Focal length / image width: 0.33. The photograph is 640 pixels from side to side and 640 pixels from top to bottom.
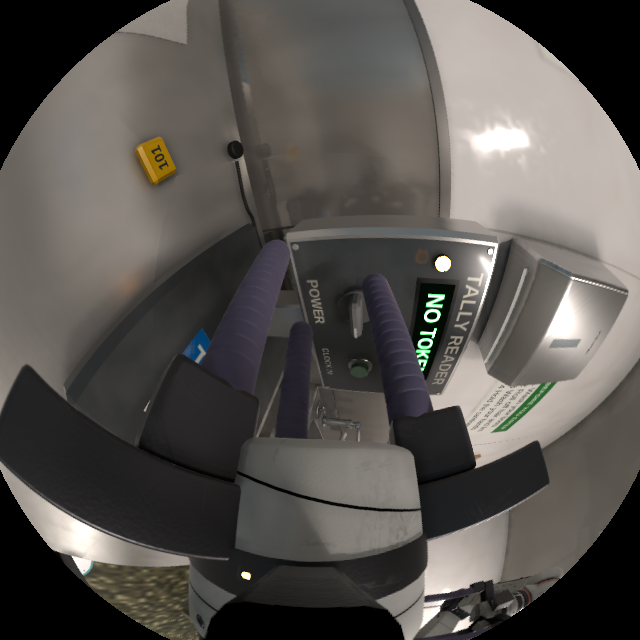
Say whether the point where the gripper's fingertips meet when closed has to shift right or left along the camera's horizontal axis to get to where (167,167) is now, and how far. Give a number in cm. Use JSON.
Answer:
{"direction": "left", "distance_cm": 15.5}

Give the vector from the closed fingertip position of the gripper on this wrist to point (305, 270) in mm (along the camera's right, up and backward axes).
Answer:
(-13, 26, -64)

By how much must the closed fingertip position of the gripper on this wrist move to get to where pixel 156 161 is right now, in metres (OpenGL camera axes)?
(-0.159, 0.134, 0.017)

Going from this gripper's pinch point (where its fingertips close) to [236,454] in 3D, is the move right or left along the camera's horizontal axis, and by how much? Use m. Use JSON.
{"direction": "left", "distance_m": 0.017}

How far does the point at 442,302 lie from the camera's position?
187mm

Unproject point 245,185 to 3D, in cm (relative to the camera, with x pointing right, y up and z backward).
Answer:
(-12.3, 22.3, -28.9)

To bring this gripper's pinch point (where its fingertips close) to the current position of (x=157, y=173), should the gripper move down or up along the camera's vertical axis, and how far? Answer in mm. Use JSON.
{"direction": "up", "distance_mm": 121}

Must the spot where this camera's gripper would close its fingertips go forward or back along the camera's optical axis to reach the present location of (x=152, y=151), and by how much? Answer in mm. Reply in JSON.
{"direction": "back", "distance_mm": 26}

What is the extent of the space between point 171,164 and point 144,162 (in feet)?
0.110

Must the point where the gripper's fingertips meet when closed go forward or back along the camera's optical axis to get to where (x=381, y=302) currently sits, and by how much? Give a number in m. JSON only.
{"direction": "back", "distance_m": 0.036}

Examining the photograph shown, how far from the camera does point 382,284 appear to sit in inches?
4.55

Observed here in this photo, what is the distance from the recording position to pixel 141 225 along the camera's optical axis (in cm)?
13.9

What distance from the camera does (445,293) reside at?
0.589 ft

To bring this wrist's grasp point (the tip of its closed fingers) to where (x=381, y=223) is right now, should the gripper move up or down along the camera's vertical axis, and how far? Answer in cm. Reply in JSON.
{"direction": "up", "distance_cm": 6.5}

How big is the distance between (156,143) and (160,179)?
4.3 cm

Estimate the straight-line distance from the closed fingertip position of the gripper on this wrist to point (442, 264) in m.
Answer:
0.111

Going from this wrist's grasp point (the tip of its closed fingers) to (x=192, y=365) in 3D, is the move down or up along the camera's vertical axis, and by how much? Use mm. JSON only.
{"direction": "down", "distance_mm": 32}

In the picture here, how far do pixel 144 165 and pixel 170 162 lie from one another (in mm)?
32

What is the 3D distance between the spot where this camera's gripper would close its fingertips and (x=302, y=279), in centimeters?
7.6

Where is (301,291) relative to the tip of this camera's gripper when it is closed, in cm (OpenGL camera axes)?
(-1.8, 0.8, -8.2)
